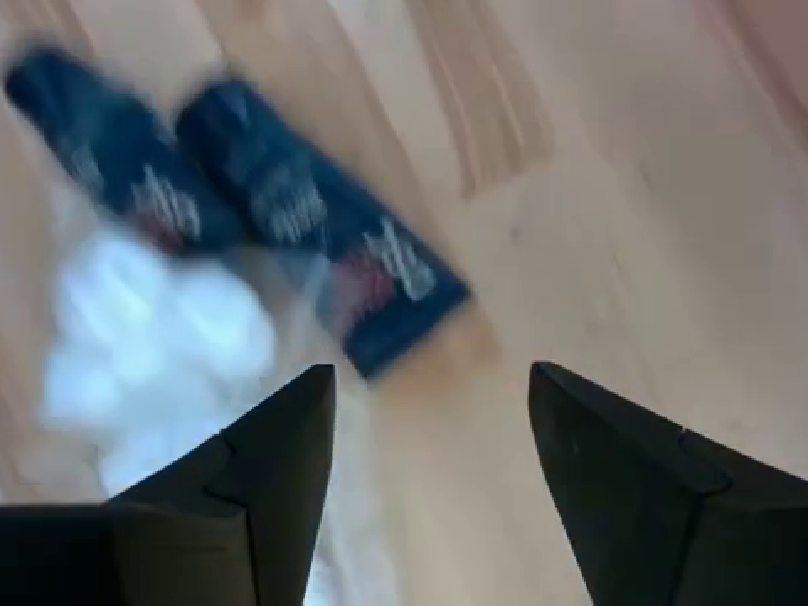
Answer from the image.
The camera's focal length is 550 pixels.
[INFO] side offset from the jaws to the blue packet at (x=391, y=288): 0.4 inches left.
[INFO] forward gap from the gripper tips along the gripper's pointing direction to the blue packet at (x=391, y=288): 2.6 inches.
